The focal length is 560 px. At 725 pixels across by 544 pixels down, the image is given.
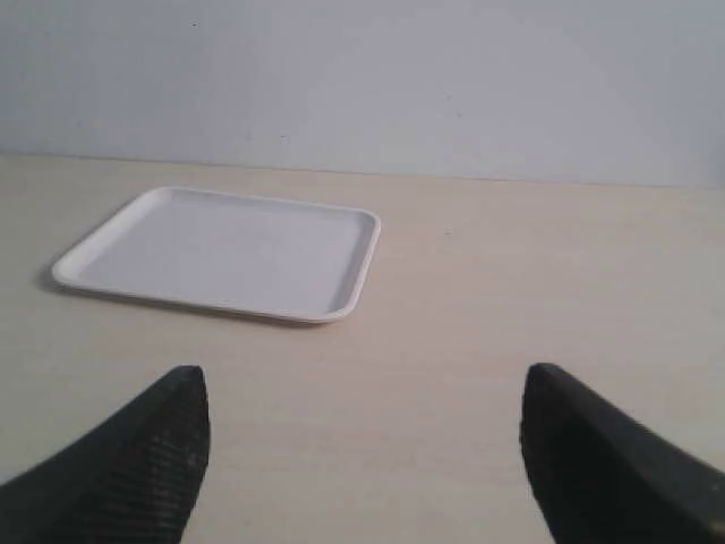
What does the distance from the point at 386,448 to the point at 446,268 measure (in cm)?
21.5

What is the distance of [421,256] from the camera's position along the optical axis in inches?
20.94

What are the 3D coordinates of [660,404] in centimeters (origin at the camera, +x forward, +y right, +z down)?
(38.3, 20.3, 10.4)

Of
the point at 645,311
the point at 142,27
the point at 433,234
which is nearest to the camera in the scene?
the point at 645,311

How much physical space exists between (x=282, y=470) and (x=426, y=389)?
113 mm

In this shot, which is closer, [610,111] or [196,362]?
[196,362]

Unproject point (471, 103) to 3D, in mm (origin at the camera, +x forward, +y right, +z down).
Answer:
(640, 126, -169)

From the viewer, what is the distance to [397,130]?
665mm

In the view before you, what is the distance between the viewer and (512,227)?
590 millimetres

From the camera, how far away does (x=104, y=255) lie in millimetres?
510

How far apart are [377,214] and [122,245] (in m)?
0.256

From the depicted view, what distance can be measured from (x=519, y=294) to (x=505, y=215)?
0.492ft

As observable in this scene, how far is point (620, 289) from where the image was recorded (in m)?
0.498

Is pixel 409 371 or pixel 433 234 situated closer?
pixel 409 371

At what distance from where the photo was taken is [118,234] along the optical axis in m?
0.543

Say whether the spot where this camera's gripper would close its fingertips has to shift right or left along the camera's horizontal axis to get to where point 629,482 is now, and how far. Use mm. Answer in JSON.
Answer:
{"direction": "right", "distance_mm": 35}

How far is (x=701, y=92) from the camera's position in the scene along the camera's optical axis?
24.23 inches

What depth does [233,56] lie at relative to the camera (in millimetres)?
631

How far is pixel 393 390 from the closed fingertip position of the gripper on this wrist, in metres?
0.270

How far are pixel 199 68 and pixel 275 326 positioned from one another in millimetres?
357

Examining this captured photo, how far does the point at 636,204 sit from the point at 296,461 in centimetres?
51.1

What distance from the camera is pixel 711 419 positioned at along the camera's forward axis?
37.3 cm

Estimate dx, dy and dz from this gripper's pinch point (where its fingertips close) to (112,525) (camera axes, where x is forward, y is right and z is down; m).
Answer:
(-0.043, -0.036, 0.004)

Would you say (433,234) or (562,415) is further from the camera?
(433,234)

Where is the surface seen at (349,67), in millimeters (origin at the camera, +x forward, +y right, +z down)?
(628, -13, -206)

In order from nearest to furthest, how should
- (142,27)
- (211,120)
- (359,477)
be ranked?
(359,477) < (142,27) < (211,120)

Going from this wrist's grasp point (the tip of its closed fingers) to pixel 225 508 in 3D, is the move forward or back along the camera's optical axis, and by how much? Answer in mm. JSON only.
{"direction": "forward", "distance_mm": 184}
